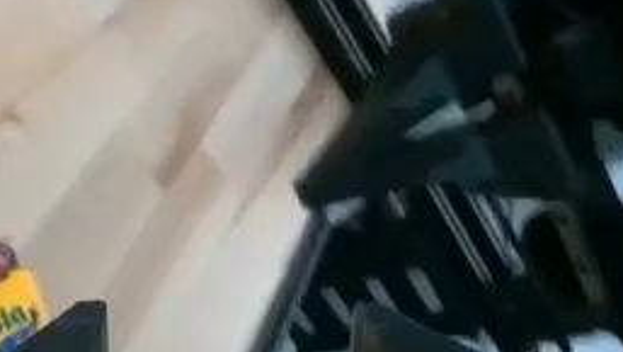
lens-to-point at column 117, row 115 distance: 38.7 cm.
farther target (the point at column 330, row 86, the point at column 464, row 91): The point at column 330, row 86.
the point at column 563, row 185 distance from lens: 25.8 cm.
the point at column 258, row 40 depth from viewpoint: 51.8 cm.
